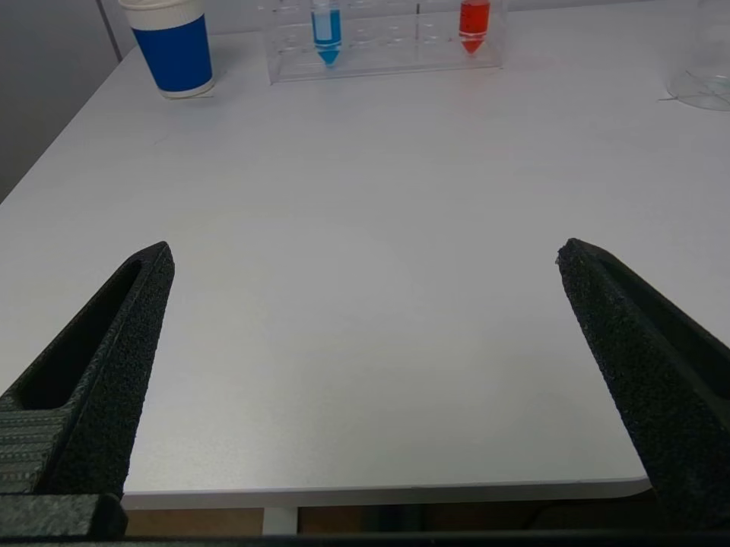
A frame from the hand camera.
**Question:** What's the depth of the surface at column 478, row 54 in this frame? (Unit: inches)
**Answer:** About 20.4in.

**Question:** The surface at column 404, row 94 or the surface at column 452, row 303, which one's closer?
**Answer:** The surface at column 452, row 303.

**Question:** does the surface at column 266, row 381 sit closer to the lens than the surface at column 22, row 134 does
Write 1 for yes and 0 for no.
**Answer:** 1

